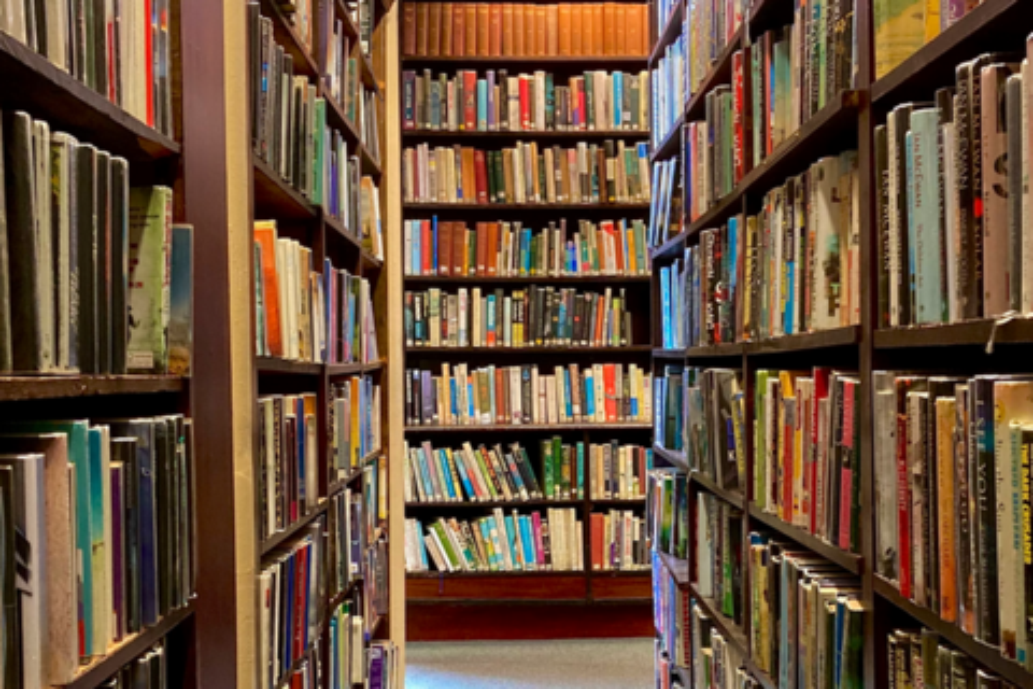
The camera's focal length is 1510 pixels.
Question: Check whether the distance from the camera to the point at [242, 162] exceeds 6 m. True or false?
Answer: False.

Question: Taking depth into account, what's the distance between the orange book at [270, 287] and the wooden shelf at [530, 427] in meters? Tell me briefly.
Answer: 2.27 m

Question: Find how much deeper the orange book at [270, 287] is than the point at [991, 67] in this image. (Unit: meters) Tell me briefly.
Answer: Roughly 0.72 m farther from the camera.

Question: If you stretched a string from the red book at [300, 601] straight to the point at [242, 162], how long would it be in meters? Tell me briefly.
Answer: ~0.82 m

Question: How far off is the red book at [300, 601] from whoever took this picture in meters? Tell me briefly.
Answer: I'd say 2.68 m.

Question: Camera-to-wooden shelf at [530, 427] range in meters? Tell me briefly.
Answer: 4.72 m from the camera.

